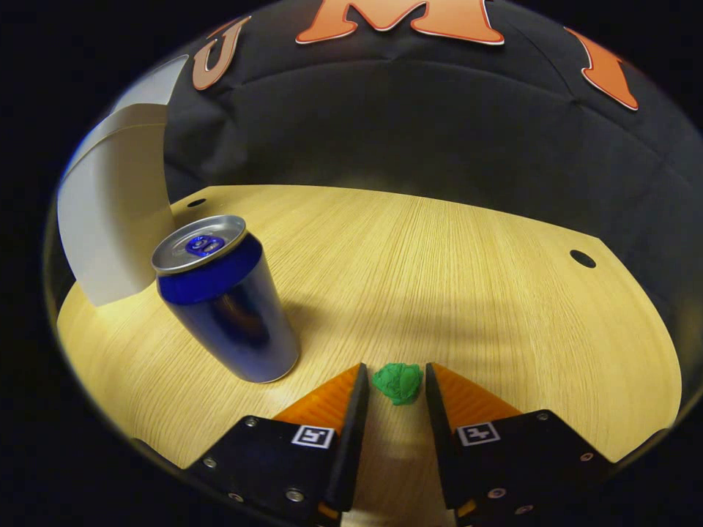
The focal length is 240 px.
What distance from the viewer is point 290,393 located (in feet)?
0.455

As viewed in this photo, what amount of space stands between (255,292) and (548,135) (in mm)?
486

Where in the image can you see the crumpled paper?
(398, 382)

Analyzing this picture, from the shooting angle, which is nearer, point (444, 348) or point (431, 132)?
point (444, 348)

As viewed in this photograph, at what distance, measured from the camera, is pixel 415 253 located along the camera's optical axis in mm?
282

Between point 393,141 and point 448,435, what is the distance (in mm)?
455

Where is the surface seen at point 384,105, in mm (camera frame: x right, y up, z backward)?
(42, 312, -319)

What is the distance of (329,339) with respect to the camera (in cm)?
18.0

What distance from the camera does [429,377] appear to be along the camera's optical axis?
0.122 m

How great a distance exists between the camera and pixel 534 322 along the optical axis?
175 millimetres

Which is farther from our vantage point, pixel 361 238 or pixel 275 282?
pixel 361 238

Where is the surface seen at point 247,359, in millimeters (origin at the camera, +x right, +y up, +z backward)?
(-64, -62, -119)

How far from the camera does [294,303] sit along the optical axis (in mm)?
215

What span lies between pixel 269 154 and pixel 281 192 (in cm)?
11.3

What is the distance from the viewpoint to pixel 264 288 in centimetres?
11.5

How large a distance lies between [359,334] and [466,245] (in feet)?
0.697

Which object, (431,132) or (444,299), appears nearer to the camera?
(444,299)

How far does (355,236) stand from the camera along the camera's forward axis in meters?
0.316
